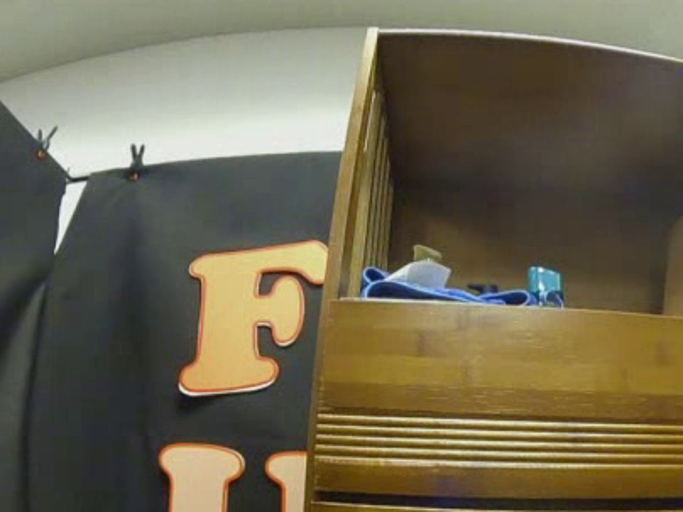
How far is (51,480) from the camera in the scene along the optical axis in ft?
2.536

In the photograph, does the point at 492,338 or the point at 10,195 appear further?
the point at 10,195

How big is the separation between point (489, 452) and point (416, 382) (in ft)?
0.229

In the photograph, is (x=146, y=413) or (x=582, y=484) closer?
(x=582, y=484)

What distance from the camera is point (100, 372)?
2.980ft

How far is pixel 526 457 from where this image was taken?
11.75 inches

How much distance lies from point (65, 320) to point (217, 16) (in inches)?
71.23

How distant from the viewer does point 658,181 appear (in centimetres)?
75.6

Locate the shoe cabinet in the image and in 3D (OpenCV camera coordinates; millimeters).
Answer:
(617, 438), at (178, 125, 294)

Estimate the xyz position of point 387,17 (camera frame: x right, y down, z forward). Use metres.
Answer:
(0.151, -1.154, 2.064)

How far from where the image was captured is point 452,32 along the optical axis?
24.15 inches

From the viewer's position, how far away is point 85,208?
1.127 m

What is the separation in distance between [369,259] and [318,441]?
0.275 metres

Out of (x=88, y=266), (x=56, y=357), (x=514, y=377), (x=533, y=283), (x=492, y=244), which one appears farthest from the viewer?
(x=88, y=266)

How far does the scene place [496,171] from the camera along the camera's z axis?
2.675 ft

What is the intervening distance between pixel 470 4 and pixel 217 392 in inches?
75.87

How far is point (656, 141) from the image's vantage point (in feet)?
2.242

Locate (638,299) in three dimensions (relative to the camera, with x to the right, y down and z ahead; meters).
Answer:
(0.436, 0.052, 0.716)
